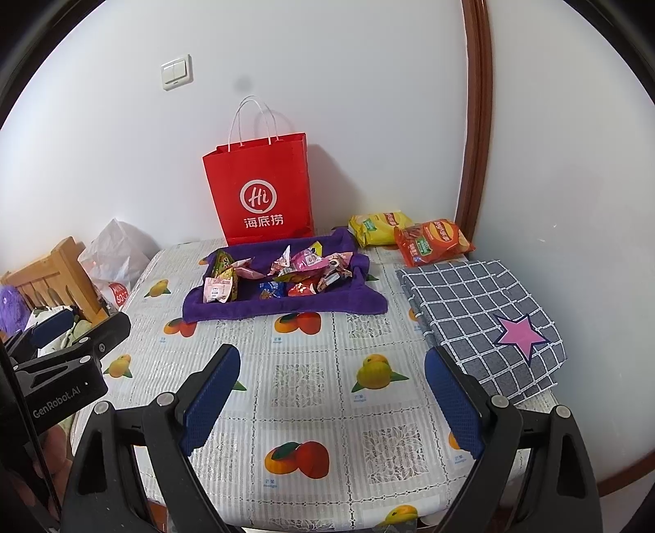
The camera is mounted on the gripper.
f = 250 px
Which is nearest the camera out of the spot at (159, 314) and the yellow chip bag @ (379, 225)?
Should be the spot at (159, 314).

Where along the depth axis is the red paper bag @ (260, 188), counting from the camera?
Roughly 51.8 centimeters from the viewpoint.

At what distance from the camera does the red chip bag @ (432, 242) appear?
Maybe 54.9 centimeters.

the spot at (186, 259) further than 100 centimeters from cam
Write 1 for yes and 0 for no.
0

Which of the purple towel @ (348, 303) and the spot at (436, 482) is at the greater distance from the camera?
The more distant is the purple towel @ (348, 303).

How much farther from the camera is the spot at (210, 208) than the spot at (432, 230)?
Looks like 8.7 centimeters.

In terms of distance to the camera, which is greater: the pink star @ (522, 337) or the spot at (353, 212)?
the spot at (353, 212)

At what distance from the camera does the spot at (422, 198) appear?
69.7 centimeters, roughly.

